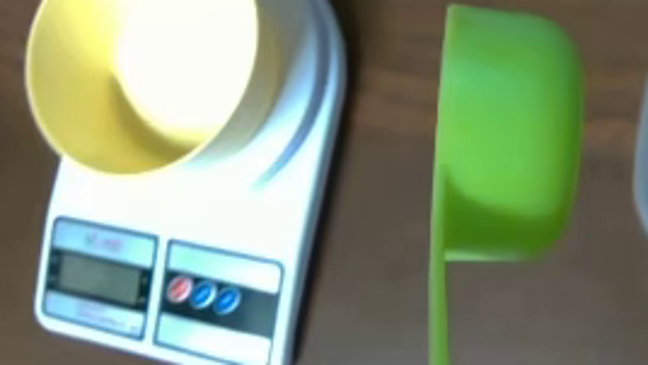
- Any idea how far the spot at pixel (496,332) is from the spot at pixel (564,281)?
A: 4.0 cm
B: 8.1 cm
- A
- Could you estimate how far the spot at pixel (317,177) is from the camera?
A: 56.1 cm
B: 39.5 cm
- B
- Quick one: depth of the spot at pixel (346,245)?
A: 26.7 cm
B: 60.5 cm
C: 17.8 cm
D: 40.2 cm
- D
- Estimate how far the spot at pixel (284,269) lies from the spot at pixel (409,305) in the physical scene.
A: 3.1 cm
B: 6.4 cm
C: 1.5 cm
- B
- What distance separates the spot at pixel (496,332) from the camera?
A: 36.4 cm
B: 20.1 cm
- A
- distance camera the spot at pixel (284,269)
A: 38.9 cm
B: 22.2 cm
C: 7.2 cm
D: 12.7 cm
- A
